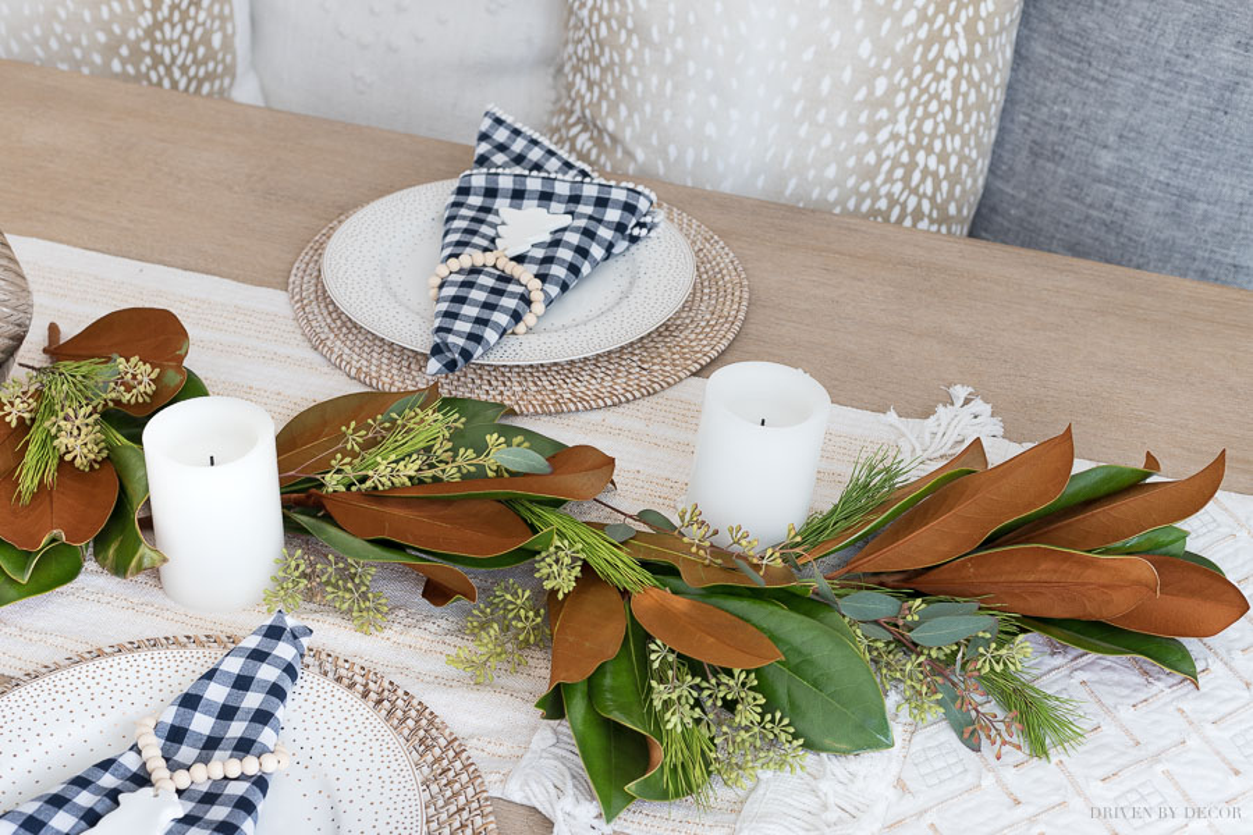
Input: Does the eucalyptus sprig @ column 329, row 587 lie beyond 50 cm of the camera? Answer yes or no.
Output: Yes
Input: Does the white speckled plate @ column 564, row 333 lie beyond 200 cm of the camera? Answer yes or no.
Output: No
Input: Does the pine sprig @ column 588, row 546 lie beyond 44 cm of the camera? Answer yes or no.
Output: Yes
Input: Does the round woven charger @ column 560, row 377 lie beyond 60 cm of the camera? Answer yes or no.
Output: Yes
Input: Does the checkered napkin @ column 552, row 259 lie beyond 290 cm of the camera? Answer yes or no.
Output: No
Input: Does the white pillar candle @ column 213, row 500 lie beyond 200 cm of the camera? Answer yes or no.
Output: No
